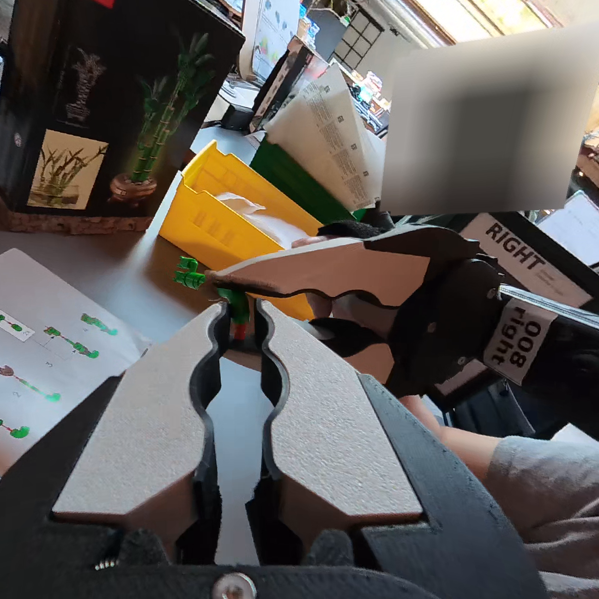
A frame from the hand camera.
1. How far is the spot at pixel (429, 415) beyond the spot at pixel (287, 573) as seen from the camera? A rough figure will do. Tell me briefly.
It's 35 cm farther away.
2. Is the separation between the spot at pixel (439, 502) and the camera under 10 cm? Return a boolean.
True
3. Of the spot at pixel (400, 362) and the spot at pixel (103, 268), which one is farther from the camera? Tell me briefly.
The spot at pixel (103, 268) is more distant.
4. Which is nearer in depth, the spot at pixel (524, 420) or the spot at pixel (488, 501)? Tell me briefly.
The spot at pixel (488, 501).
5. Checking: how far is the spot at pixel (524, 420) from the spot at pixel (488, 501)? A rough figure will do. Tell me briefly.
I'd say 155 cm.
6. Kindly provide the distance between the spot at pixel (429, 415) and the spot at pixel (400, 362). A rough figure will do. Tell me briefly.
approx 23 cm
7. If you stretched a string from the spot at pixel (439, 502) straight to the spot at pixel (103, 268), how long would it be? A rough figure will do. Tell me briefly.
The distance is about 44 cm.
